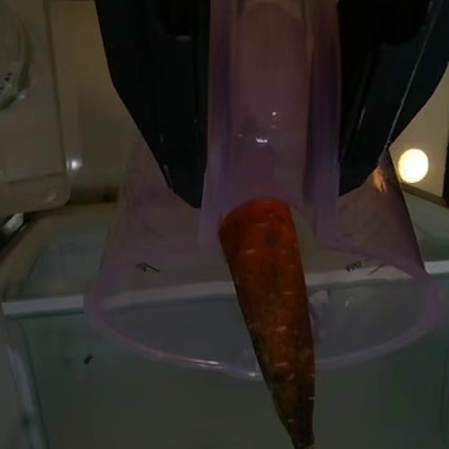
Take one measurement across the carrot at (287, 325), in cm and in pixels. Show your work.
Actual size ~ 1.3 cm
Opposite edges: (250, 336), (309, 320)
Size in pixels = sqrt((309 - 250)**2 + (336 - 320)**2) = 61 px
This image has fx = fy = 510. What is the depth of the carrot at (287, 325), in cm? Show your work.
Distance from the camera = focal length * actual size / size in pixels = 510 * 1.3 / 61 = 10.9 cm
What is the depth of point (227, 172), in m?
0.095
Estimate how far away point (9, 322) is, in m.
0.439
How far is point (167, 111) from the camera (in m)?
0.077
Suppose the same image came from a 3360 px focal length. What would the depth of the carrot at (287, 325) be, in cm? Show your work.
Distance from the camera = focal length * actual size / size in pixels = 3360 * 1.3 / 61 = 71.6 cm
